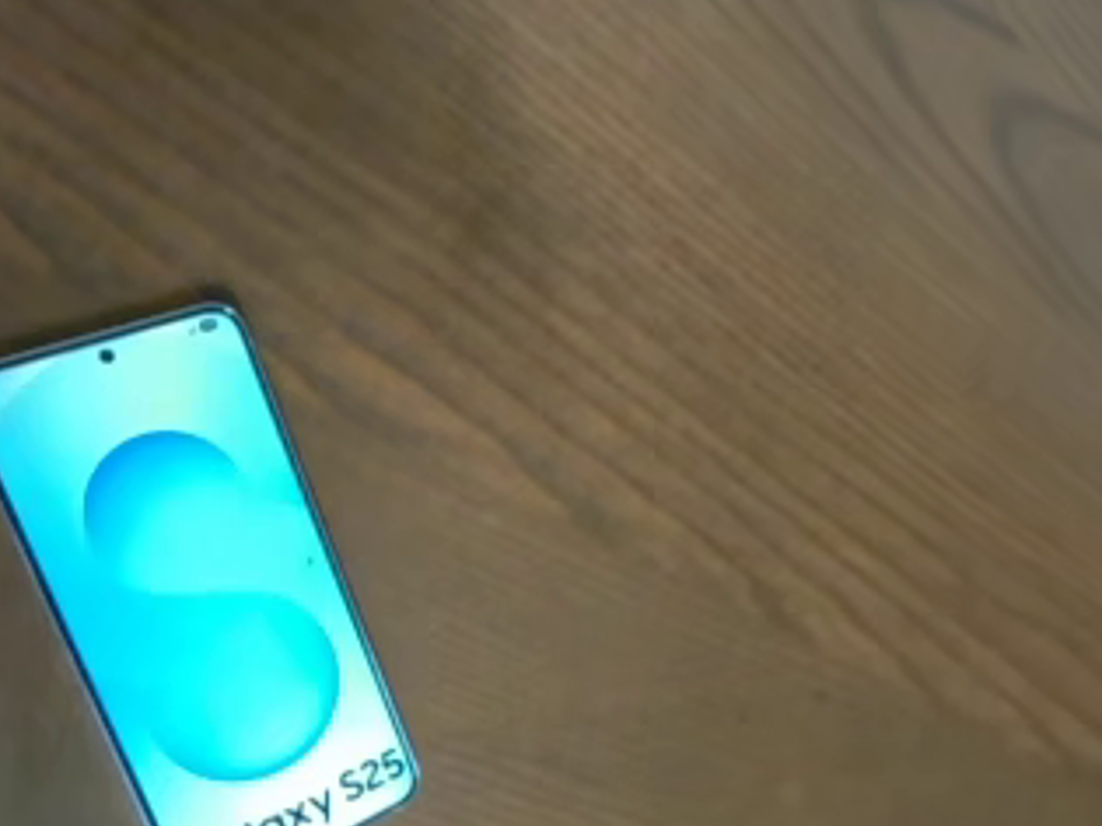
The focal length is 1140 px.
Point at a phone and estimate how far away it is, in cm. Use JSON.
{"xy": [131, 435], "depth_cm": 28.0}
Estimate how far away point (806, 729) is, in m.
0.43
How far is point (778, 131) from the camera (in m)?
0.41
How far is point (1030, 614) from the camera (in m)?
0.51
